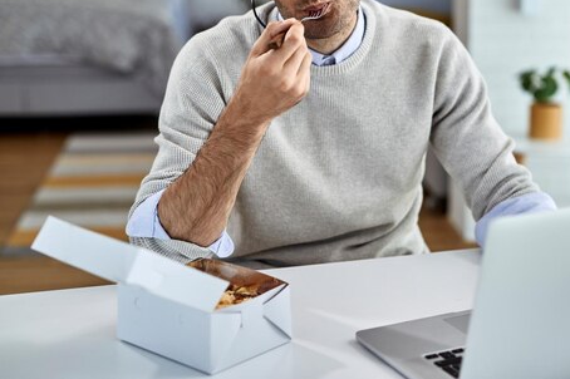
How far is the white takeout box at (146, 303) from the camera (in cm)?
103.0
